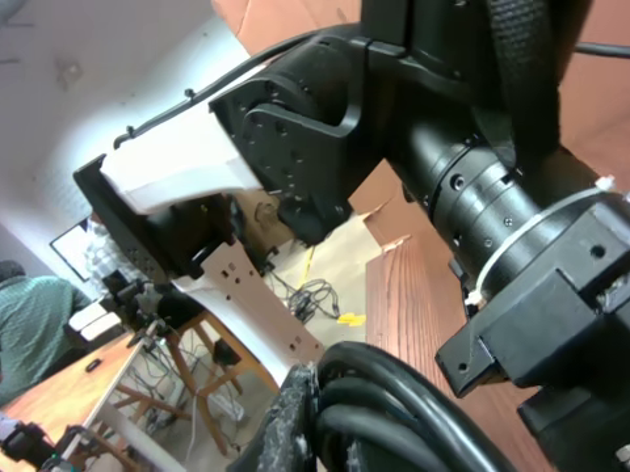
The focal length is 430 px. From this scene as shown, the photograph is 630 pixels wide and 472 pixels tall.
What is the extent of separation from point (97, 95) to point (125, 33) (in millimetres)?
559

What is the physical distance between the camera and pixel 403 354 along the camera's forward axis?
2.273ft

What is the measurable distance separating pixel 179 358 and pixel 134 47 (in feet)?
8.375

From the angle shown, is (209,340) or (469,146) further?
(209,340)

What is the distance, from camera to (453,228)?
0.497ft

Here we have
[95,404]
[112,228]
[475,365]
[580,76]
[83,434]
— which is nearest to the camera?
[475,365]

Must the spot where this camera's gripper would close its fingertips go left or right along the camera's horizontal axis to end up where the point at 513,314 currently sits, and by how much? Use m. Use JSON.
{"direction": "right", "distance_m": 0.042}

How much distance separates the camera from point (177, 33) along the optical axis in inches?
131.01

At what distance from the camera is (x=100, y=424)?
153.0 centimetres

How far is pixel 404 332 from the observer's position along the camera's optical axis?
0.738 m

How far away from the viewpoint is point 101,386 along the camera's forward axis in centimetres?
151.7

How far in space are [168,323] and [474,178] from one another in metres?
1.878

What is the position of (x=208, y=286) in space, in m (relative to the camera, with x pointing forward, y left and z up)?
(0.416, 0.102, -0.049)

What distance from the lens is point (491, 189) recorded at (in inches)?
5.47

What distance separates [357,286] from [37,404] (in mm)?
1815

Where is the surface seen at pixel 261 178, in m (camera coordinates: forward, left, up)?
(0.225, 0.027, 0.030)

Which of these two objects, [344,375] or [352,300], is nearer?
[344,375]

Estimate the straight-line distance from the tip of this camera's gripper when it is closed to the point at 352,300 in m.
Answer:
2.715

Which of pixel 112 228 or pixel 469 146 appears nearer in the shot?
pixel 469 146

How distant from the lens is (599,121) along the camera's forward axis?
2.827 feet

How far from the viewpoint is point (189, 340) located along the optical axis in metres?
2.601

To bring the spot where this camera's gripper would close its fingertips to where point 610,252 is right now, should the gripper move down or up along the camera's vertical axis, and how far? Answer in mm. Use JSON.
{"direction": "up", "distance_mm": 31}

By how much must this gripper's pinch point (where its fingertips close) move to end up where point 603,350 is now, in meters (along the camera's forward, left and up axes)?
(0.003, -0.064, 0.007)

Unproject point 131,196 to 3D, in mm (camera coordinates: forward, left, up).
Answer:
(357, 149, 33)

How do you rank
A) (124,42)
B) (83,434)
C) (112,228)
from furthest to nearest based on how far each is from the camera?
1. (124,42)
2. (83,434)
3. (112,228)

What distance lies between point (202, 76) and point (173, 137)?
349.0 cm

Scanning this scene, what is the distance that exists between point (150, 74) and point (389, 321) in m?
3.378
